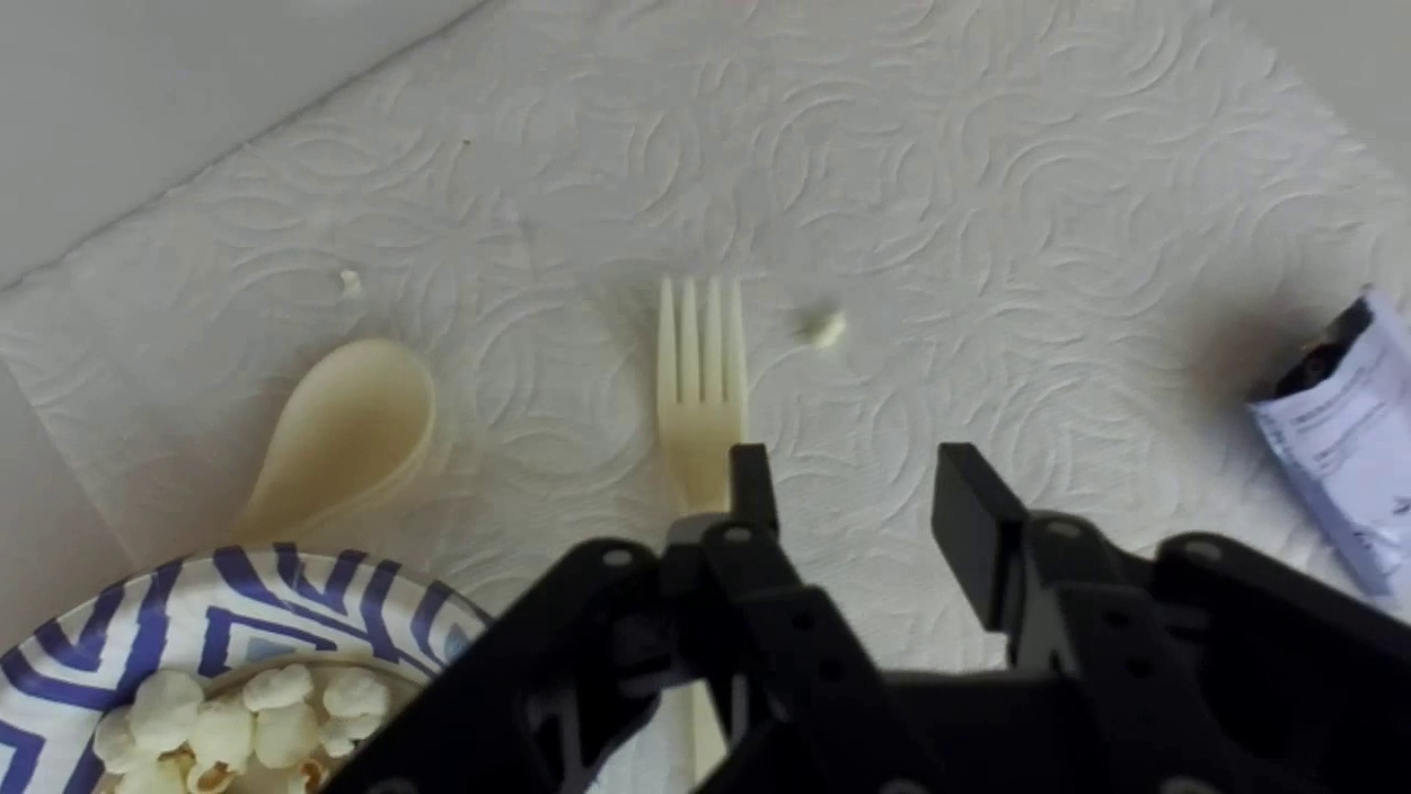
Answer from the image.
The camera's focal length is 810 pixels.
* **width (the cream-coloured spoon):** 4 cm
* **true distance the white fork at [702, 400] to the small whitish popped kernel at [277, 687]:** 12 cm
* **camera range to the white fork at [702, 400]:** 22 cm
